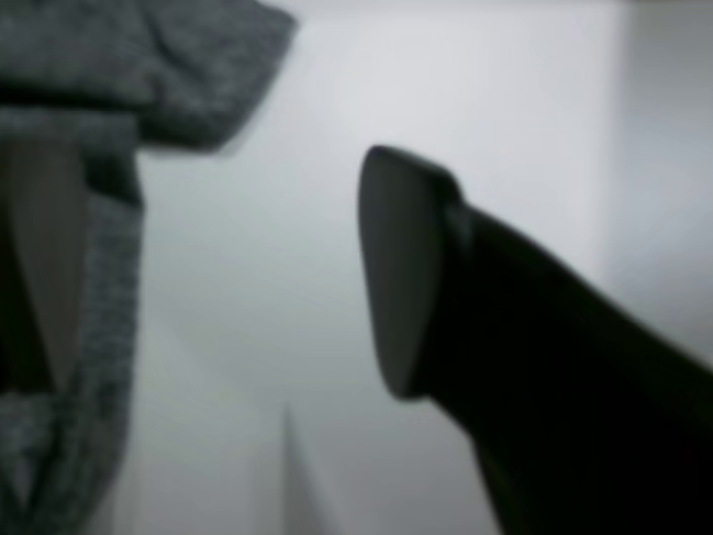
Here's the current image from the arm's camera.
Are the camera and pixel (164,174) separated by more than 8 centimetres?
yes

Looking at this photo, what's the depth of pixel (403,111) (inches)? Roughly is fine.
That's 9 inches.

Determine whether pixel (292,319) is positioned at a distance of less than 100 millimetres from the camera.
no

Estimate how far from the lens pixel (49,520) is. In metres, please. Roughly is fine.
Its depth is about 0.16 metres.

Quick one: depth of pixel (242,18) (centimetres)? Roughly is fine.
20 centimetres or so.

